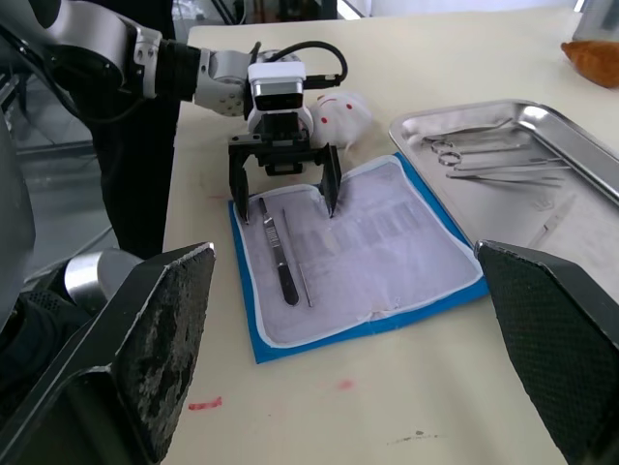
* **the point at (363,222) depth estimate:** 331 millimetres.
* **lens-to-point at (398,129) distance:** 417 millimetres.
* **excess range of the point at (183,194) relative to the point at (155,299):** 302 millimetres.
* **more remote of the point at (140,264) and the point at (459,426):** The point at (459,426).
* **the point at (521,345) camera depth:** 80 millimetres.
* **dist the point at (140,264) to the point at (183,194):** 310 millimetres.
